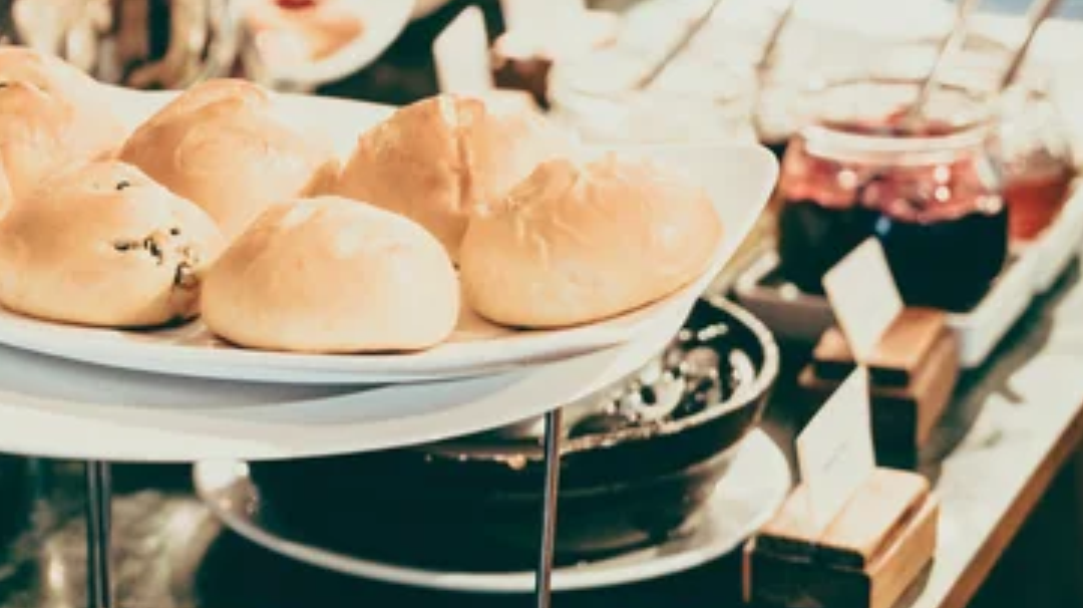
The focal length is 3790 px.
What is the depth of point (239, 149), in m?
1.19
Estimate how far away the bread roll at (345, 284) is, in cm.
107.7
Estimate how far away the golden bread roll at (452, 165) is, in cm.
117.5
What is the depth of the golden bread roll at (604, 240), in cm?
110.2
